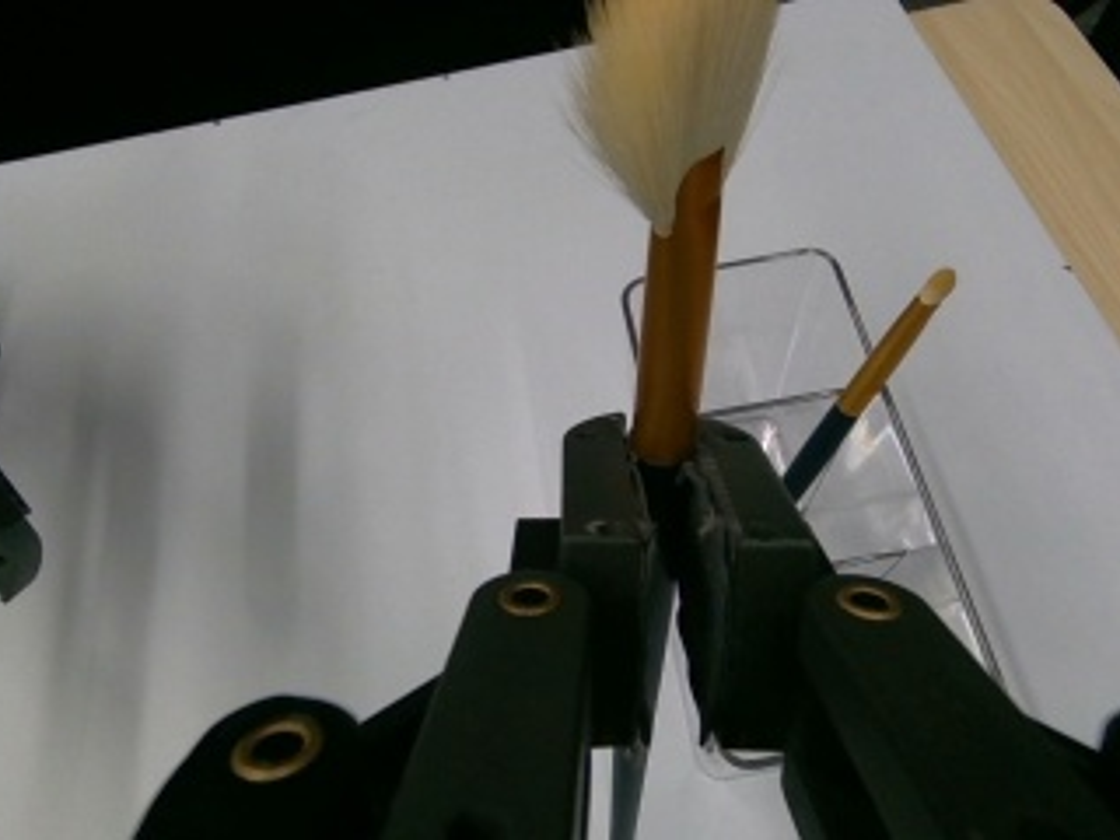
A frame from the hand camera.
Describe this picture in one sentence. A black robot gripper holds a brush with pale bristles above a white surface, with a clear divided container and another thin stick-like item behind it.
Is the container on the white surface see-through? Yes, the container is clear.
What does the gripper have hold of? A brush with pale bristles
What's the physical length of the orange-brown handle at <677, 330>? Reply in plain English. 4 centimeters end to end.
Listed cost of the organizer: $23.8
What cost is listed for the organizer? $23.8
